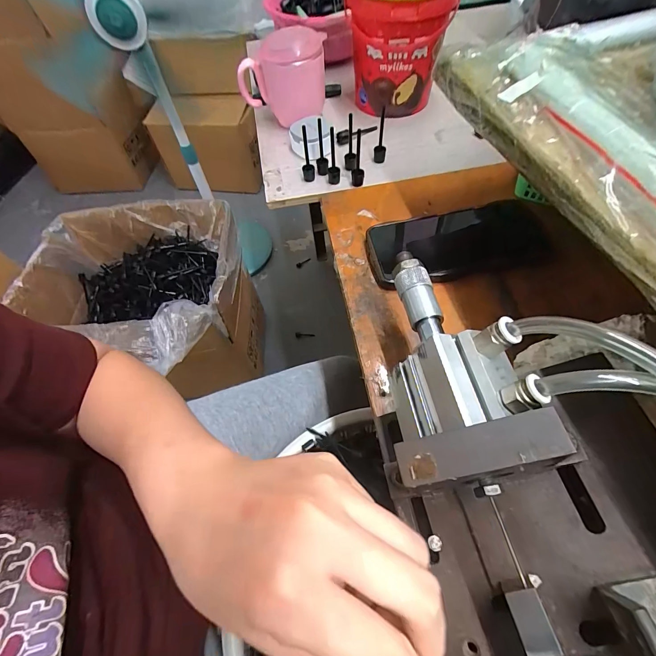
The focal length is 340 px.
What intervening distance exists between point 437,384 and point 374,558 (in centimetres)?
9.4

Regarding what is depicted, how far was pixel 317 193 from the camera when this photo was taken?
1.336 ft

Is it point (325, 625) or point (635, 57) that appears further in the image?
point (635, 57)

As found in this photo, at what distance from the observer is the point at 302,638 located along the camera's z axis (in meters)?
0.104

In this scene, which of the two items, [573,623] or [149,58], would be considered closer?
[573,623]

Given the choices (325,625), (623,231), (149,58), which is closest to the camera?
(325,625)

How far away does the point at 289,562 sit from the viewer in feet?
0.353

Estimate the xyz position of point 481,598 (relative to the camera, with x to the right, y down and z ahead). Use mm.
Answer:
(79, 140, 176)

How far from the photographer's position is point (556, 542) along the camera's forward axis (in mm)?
175

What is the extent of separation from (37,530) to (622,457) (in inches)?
12.97

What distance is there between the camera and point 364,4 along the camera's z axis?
1.274 ft

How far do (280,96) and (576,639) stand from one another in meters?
0.627

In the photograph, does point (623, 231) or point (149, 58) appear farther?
point (149, 58)

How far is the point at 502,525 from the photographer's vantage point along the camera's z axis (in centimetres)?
18.7

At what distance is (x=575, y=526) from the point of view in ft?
0.576

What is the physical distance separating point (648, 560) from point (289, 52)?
1.738ft

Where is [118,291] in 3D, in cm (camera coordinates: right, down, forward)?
(-51.5, -9.1, 83.5)

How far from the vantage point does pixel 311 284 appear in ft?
4.120

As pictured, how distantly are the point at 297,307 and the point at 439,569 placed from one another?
3.547 feet

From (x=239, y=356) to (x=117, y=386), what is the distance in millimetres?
572

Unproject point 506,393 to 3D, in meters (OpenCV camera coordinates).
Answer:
(0.085, 0.031, 0.161)

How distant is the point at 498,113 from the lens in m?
0.229

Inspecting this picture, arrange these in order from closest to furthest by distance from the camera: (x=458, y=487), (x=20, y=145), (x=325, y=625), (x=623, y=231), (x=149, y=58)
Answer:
(x=325, y=625)
(x=623, y=231)
(x=458, y=487)
(x=149, y=58)
(x=20, y=145)
